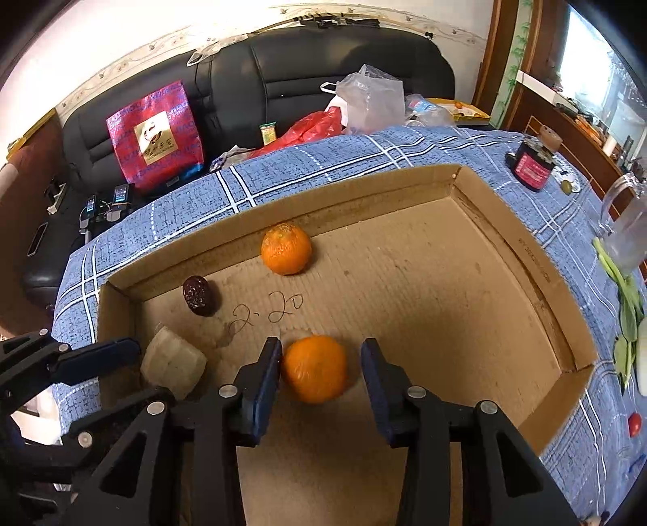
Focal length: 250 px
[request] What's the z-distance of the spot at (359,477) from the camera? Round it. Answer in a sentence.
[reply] From the viewpoint of this photo, the spot at (359,477) is 10 cm away.
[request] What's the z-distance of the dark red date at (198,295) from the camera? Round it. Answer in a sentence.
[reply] Relative to the camera, the dark red date at (198,295) sits at a depth of 14 cm.
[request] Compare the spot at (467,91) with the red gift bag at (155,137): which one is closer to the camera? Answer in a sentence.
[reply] Between the spot at (467,91) and the red gift bag at (155,137), the one more in the foreground is the red gift bag at (155,137).
